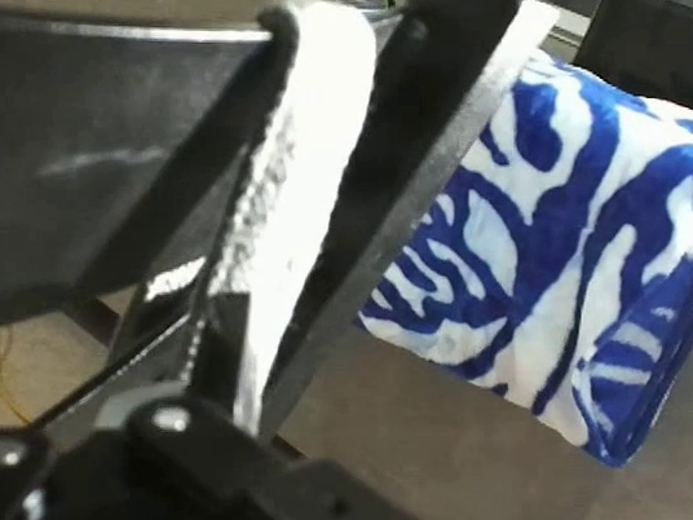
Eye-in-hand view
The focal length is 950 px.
**Question:** What's the z-distance of the spot at pixel (21, 377) from the camera? A rough figure will do. Reply in plain English.
**Answer:** Its depth is about 155 centimetres.

**Question:** Find the distance between the strap at (299, 162) and the camera. A rough figure will do. Reply in plain English.
**Answer:** Around 16 centimetres.

**Question:** Checking: how far is the spot at pixel (532, 142) from my camera right now? A rough figure will do. Reply in plain English.
**Answer:** Depth: 111 centimetres.

**Question:** Give me the direct distance from the spot at pixel (532, 142) to the spot at pixel (599, 265). A rough figure will do. Reply in plain English.
**Answer:** I get 16 centimetres.

**Question:** The spot at pixel (517, 261) to the spot at pixel (533, 406), how far? A rough figure will do. Reply in plain English.
**Answer:** I get 17 centimetres.

